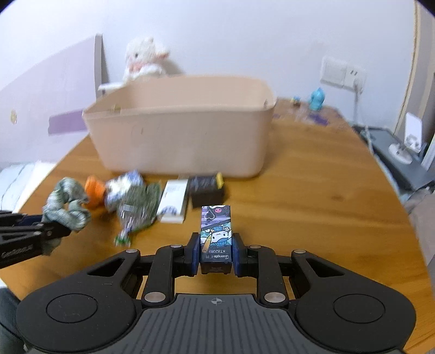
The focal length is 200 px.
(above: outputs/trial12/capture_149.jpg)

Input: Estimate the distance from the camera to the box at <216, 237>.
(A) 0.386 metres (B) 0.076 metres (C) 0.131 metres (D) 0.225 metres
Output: C
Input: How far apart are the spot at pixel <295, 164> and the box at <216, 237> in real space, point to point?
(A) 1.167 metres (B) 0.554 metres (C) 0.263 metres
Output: C
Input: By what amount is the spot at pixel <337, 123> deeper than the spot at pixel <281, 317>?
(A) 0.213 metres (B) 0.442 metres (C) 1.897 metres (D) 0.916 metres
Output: B
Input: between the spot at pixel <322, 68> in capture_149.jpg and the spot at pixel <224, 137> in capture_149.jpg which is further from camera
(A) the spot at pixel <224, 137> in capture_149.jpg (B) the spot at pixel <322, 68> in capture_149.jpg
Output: B
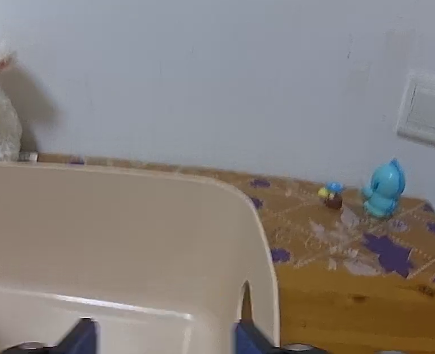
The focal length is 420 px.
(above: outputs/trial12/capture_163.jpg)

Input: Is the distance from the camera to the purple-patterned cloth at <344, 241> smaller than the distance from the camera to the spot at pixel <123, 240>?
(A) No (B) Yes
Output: A
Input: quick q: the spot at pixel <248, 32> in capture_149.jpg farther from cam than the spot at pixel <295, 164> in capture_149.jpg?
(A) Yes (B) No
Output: A
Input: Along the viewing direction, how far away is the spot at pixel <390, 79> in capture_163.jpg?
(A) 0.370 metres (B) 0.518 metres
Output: B
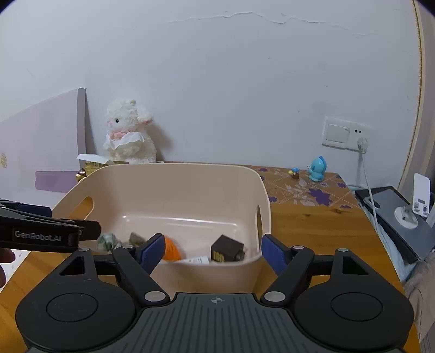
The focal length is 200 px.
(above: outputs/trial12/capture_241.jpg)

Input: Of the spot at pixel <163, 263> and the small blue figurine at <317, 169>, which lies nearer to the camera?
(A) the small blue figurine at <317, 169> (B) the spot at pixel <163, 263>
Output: B
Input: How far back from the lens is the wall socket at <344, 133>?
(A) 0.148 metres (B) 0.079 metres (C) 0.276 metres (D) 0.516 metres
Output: D
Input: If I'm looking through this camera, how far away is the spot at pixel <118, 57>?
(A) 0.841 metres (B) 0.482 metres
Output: B
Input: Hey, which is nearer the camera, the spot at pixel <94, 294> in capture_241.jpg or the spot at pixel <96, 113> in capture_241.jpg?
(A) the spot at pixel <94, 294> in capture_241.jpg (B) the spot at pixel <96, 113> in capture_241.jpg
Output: A
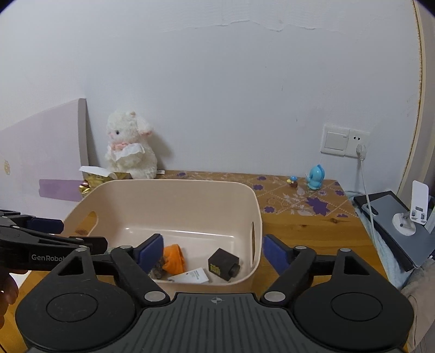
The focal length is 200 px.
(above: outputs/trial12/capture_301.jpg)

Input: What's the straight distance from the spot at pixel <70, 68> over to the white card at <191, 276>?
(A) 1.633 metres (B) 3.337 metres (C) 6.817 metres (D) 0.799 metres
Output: D
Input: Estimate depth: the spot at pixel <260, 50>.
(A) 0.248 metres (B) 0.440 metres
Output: B
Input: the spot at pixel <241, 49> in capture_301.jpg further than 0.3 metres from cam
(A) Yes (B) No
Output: A
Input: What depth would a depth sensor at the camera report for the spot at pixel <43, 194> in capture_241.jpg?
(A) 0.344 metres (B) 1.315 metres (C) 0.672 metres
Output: C
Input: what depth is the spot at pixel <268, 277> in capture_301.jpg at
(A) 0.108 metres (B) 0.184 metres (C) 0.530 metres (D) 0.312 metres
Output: D
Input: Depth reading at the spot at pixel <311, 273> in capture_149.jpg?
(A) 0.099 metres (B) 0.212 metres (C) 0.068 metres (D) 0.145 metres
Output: C
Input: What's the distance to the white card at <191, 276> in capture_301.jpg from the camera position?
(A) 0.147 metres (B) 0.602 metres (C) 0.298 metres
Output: C
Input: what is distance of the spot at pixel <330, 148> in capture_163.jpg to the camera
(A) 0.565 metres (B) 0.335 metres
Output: A
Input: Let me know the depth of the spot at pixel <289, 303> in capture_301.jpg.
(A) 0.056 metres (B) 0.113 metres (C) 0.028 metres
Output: A
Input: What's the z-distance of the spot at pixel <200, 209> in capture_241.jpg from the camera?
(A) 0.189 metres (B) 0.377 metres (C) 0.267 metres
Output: B
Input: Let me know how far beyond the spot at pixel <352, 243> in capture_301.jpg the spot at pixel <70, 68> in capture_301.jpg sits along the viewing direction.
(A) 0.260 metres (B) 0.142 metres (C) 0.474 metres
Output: B
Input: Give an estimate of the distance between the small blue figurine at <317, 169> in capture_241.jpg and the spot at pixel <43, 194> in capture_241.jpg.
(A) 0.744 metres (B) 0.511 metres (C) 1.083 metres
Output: C
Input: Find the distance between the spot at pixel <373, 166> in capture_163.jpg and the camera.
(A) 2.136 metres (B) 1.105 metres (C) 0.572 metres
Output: C
